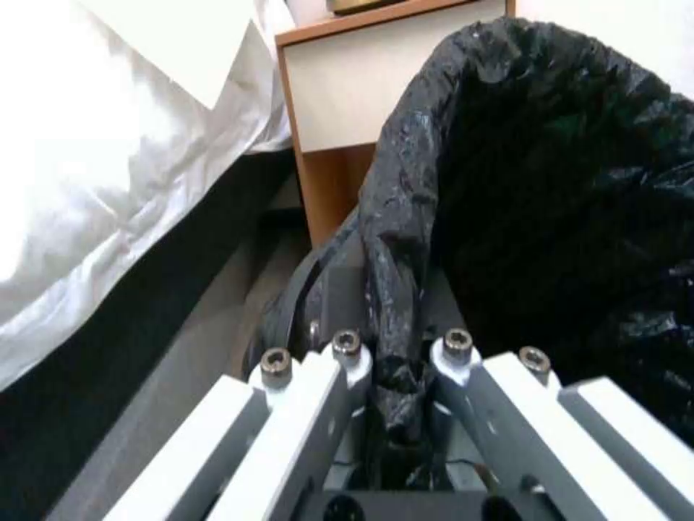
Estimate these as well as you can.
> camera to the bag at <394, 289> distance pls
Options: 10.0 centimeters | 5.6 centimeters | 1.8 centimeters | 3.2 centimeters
10.0 centimeters
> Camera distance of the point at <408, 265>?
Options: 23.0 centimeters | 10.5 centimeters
10.5 centimeters
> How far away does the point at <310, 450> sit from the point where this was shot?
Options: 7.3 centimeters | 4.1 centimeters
7.3 centimeters
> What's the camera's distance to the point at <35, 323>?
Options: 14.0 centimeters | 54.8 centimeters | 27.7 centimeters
27.7 centimeters
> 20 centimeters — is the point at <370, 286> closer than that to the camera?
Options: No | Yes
Yes
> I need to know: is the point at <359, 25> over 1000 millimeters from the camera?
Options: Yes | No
No
